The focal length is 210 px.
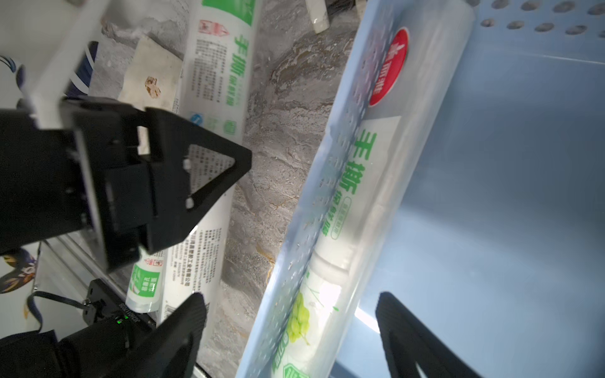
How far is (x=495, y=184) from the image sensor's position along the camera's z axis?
0.16 meters

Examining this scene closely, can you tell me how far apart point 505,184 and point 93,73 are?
57.8 centimetres

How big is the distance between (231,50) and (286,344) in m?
0.21

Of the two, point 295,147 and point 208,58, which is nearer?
point 208,58

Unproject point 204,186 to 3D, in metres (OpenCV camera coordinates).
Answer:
(-0.058, 0.000, 0.135)

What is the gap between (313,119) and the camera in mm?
212

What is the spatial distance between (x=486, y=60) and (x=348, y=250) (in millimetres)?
171

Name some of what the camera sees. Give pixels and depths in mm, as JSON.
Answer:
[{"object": "stowed roll", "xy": [360, 164], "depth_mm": 152}]

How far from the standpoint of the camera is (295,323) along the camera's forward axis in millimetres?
171

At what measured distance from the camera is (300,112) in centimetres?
21.8

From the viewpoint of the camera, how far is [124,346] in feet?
0.95

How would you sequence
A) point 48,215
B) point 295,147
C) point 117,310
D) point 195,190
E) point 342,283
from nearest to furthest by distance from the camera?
point 48,215
point 195,190
point 342,283
point 295,147
point 117,310

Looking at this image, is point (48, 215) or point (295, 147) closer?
point (48, 215)

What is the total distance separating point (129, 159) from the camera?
0.10 m

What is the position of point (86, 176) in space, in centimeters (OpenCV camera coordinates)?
(-8.6, -0.4, 8.7)

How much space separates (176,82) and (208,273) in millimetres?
242

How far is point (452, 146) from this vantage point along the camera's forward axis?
16.8cm

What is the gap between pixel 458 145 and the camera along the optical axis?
0.547ft
